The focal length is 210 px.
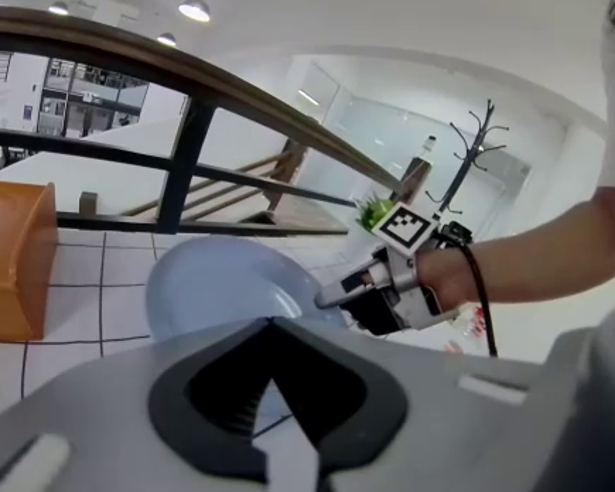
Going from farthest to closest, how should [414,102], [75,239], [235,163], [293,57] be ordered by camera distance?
[414,102]
[293,57]
[235,163]
[75,239]

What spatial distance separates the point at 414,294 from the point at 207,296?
0.26 meters

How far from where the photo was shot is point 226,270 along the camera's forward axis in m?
0.29

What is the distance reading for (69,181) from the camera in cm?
103.6

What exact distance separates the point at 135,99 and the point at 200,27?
9.223ft

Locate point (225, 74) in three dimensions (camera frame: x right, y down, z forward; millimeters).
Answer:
(-157, -354, 329)

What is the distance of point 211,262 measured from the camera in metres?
0.28

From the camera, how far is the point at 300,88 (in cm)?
285.3

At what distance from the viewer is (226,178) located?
1.707 ft

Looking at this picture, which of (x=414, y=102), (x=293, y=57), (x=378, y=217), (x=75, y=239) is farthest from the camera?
(x=414, y=102)

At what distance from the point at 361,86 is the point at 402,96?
89.4cm

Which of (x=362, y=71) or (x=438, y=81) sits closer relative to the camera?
(x=438, y=81)

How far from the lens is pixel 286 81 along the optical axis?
265.0cm

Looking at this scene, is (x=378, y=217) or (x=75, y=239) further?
(x=378, y=217)

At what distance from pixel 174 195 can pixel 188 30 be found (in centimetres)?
612.1

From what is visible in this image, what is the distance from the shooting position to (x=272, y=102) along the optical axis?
44.5 cm

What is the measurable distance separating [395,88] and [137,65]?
4201 millimetres

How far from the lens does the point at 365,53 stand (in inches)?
68.19

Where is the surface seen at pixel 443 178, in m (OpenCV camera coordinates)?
(2.165, -0.979, 3.062)

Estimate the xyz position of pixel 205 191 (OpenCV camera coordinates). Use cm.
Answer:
(-104.4, -55.5, 197.2)

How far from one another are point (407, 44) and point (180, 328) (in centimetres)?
242.7

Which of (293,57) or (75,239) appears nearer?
(75,239)

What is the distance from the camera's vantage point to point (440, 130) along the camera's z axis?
2.98 m
